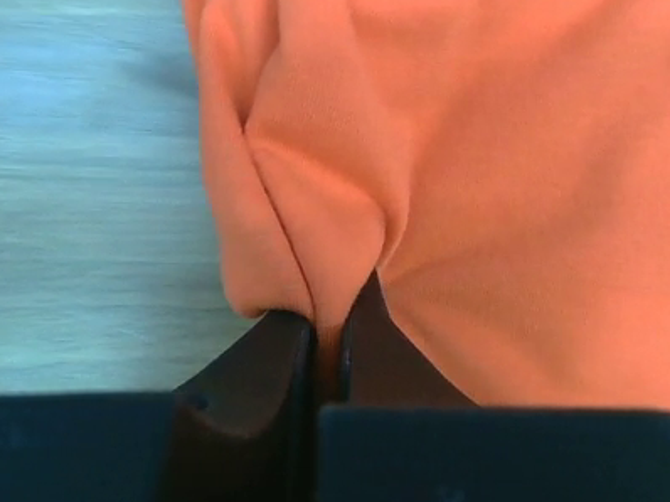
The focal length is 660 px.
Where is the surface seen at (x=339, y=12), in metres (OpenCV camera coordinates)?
(0.001, -0.046, 0.125)

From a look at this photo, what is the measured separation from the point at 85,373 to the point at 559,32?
0.134 m

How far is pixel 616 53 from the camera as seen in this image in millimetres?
143

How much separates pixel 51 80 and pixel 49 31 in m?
0.011

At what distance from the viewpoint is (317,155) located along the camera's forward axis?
0.125 meters

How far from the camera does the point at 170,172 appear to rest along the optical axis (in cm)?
15.1

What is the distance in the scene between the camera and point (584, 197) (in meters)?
0.147

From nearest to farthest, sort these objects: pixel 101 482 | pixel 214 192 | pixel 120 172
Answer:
1. pixel 101 482
2. pixel 214 192
3. pixel 120 172

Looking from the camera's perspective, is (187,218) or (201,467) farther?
(187,218)

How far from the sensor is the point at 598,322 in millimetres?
152

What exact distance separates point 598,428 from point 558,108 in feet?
0.408

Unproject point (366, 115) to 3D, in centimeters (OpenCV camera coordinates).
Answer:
(0.6, -2.6, 12.6)

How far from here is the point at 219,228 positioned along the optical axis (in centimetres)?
12.9

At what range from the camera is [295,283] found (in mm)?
116

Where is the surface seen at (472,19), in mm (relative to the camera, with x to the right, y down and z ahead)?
(30, -50, 137)

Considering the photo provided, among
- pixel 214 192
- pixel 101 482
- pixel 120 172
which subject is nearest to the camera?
pixel 101 482

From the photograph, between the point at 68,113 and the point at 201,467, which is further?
the point at 68,113

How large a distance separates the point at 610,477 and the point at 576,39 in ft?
0.435

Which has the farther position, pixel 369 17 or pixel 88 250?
pixel 88 250

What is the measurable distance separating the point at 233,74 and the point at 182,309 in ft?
0.190

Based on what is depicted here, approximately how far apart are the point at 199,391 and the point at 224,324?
0.259ft

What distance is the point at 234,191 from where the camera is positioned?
0.410 ft

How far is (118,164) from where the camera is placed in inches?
5.90
